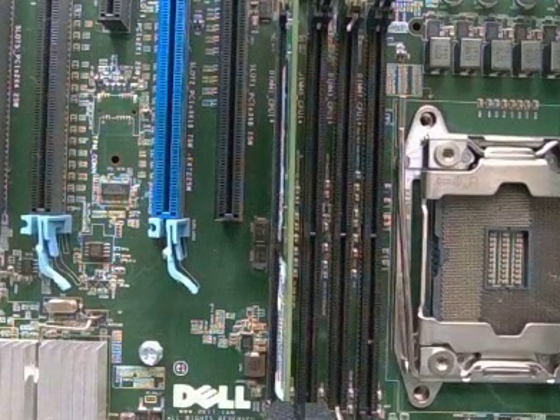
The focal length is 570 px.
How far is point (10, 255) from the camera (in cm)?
19.2
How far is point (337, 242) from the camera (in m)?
0.19
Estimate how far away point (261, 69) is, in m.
0.19
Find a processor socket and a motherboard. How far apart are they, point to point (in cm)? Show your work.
Processor socket: at (507, 250), depth ~ 19.2 cm
Motherboard: at (211, 145), depth ~ 19.4 cm
Difference in the image plane ~ 10.7 cm
Depth difference = 19.4 - 19.2 = 0.2 cm
Straight-line distance = sqrt(difference in the image plane**2 + depth difference**2) = sqrt(10.7**2 + 0.2**2) = 10.7 cm
